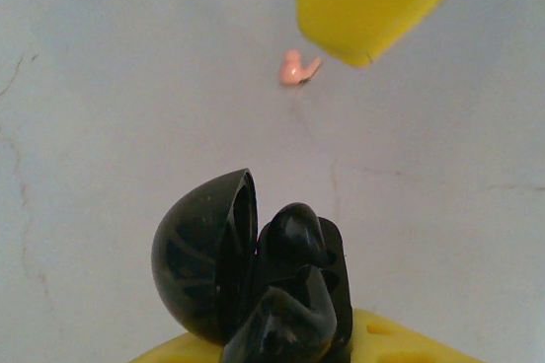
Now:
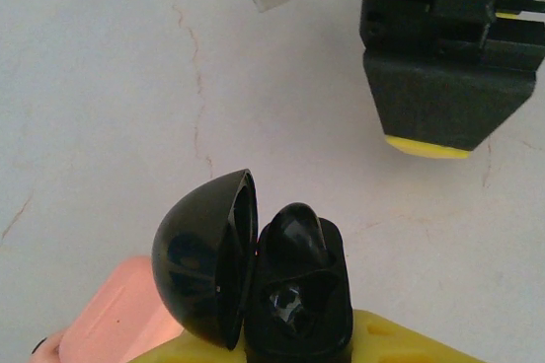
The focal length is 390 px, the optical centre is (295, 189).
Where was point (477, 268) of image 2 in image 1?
hidden
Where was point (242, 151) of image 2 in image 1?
[80, 256]
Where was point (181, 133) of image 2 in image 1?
[5, 256]
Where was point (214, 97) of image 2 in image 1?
[43, 205]
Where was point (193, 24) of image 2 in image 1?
[13, 135]
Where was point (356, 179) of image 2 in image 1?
hidden
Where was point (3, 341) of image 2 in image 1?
out of view
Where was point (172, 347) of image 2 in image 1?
on the gripper
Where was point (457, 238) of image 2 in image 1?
hidden
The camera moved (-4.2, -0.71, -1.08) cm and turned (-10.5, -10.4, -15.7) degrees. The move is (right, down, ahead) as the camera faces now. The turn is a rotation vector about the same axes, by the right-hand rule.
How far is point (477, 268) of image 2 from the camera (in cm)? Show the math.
Match in image 1: hidden, so can't triangulate
Depth ≈ 18.3 cm
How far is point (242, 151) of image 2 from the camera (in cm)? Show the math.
Match in image 1: (80, 256)
Lens distortion: small
Corrected for the turn = (80, 256) rotated by (10.5, 10.4, 15.7) degrees = (165, 136)
Disparity in x = 165 - 242 = -77 px
Pixels from centre = 165 - 295 = -130 px
Depth = (focal length * move right - pixels from centre * move ahead) / disparity = (390 * (-4.2) - (-130) * (-1.08)) / (-77) = (-1638 - 140.4) / (-77) = -1778.4 / (-77) = 23.1 cm
